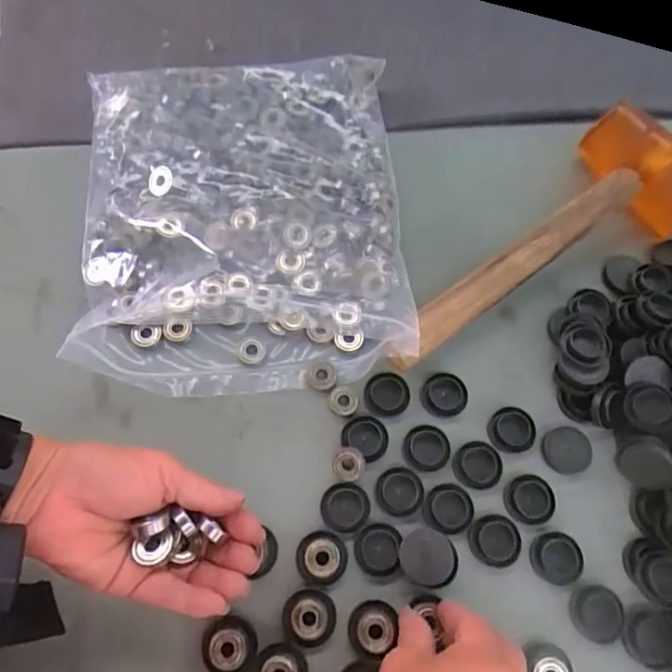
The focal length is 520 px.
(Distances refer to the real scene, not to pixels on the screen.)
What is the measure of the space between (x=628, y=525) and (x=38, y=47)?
0.635 meters

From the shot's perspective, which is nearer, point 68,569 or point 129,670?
point 68,569

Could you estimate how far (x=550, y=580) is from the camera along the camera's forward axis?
338 mm

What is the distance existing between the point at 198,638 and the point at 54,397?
191 mm

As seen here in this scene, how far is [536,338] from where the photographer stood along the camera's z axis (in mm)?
402

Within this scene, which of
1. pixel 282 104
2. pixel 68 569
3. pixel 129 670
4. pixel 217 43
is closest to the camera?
pixel 68 569

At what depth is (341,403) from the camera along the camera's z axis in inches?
14.70

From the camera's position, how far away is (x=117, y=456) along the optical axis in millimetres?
276

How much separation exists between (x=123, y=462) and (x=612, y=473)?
0.320m

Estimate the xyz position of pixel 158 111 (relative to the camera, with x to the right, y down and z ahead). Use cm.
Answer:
(-14.1, -17.9, 41.7)

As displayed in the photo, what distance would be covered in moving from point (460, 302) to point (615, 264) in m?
0.145

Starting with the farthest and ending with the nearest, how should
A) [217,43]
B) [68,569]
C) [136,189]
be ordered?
[217,43] → [136,189] → [68,569]

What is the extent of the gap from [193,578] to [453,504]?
169 millimetres

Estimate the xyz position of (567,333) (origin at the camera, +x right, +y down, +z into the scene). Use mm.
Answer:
(166, -2, 376)

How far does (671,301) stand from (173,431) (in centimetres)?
37.2

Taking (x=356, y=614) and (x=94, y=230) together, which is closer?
(x=356, y=614)

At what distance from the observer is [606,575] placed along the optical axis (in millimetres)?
340

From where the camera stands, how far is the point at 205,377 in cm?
37.8

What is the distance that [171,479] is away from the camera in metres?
0.284

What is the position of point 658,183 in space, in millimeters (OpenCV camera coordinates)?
(254, -120, 413)

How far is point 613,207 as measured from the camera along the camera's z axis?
15.99 inches

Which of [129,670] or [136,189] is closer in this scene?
[129,670]

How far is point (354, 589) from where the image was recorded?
0.330 meters
